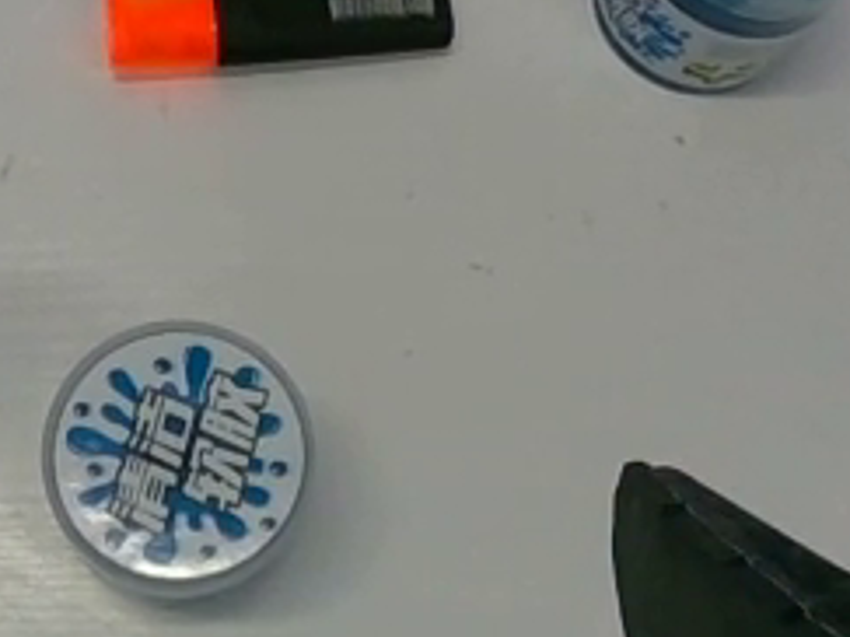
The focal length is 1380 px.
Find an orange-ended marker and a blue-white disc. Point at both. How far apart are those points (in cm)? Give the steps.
Orange-ended marker: at (278, 22), depth ≈ 40.6 cm
Blue-white disc: at (173, 456), depth ≈ 31.9 cm
Offset across the image ≈ 12.2 cm
Depth offset = 40.6 - 31.9 = 8.7 cm
Distance = √(offset across the image² + depth offset²) = √(12.2² + 8.7²) = 15.0 cm
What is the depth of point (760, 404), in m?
0.41
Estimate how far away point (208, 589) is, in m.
0.32
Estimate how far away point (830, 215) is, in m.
0.42
